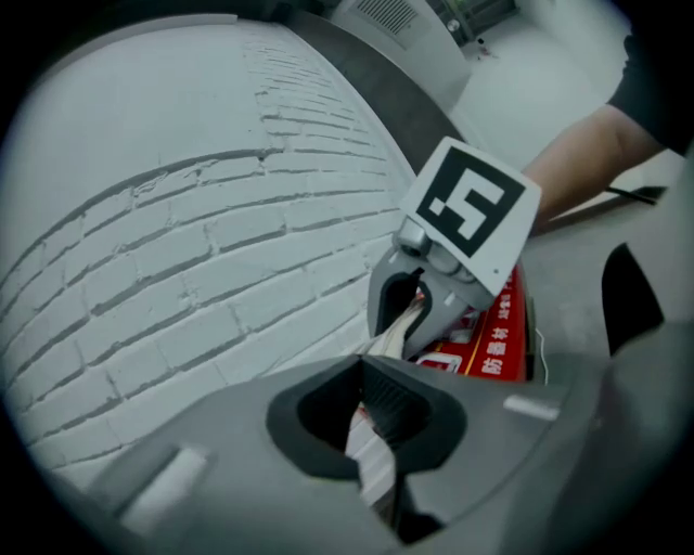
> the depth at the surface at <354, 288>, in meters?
~0.329 meters
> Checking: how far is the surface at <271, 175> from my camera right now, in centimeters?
~26.8 centimeters
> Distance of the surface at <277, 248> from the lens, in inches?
~10.1 inches
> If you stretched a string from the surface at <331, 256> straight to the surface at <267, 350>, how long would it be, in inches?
~7.8 inches
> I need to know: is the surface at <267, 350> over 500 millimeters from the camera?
no
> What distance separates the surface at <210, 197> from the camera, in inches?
~7.9 inches
